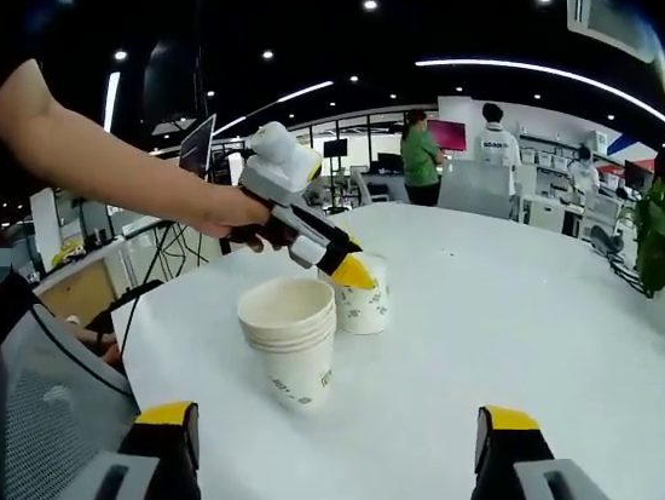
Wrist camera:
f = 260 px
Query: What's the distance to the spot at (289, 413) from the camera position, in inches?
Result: 7.6 in
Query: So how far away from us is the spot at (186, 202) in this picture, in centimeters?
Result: 22.6 cm
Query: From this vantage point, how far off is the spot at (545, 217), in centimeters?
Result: 195.8 cm
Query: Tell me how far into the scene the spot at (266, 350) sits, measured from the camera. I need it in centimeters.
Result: 16.1 cm
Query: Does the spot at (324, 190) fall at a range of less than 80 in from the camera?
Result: nope
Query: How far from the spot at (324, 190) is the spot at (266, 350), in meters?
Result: 5.290 m
